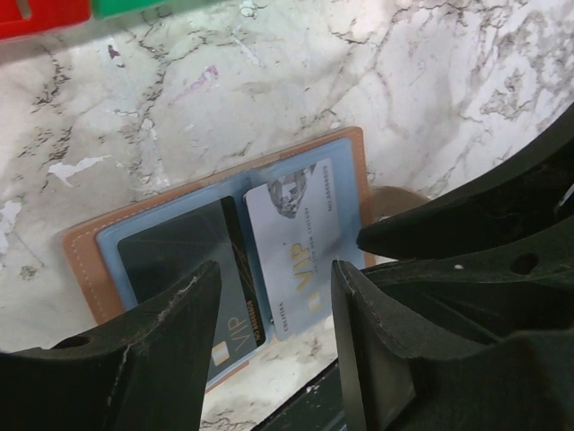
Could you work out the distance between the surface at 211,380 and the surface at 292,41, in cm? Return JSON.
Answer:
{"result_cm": 17.0}
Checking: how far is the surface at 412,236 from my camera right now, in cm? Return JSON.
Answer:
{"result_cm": 19.0}
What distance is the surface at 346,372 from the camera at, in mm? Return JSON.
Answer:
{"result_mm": 109}
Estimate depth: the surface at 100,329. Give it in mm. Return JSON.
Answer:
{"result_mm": 83}
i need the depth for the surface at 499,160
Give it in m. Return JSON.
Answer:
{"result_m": 0.340}
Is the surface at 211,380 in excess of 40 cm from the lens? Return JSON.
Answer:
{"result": false}
